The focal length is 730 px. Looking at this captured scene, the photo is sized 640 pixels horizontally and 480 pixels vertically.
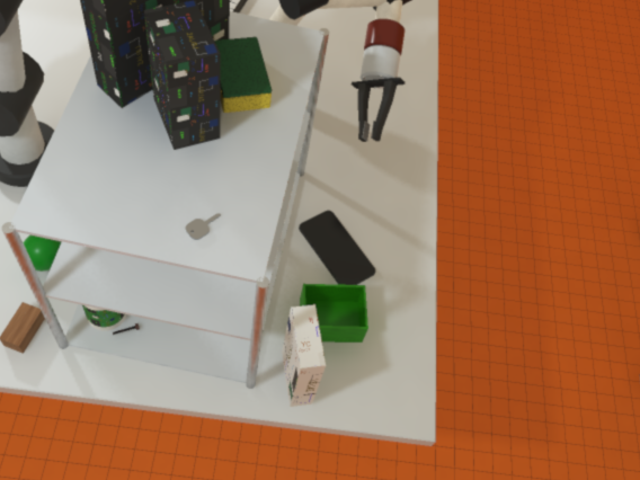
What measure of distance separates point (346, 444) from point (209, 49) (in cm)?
120.9

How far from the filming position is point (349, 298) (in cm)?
129.1

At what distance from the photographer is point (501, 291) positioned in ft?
6.788

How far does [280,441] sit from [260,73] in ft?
3.474

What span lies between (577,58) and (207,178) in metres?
2.026

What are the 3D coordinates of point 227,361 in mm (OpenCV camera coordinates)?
(-155, 201, 1217)

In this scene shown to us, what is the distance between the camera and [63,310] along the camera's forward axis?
4.048ft

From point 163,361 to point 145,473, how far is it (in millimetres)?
629

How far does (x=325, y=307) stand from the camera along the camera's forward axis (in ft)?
4.240

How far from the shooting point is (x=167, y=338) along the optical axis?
1.224 metres

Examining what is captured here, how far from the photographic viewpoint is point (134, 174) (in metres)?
0.943

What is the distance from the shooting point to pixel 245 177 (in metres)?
0.961

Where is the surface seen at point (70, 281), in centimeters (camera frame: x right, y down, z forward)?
(-36.1, 5.9, 105.6)

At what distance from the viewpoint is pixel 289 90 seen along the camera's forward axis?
1.046 meters

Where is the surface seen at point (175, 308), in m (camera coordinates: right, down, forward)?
(-0.209, 0.098, 1.055)

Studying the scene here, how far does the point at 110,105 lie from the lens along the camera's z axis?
3.262ft
